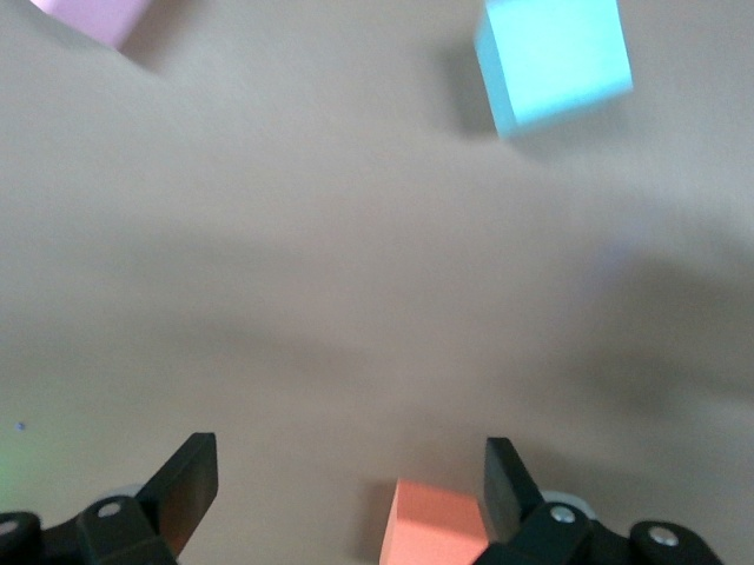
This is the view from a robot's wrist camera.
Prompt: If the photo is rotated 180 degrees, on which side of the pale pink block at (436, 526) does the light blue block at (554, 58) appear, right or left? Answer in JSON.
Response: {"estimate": "left"}

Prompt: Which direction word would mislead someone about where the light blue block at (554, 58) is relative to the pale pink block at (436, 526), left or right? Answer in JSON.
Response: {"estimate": "left"}

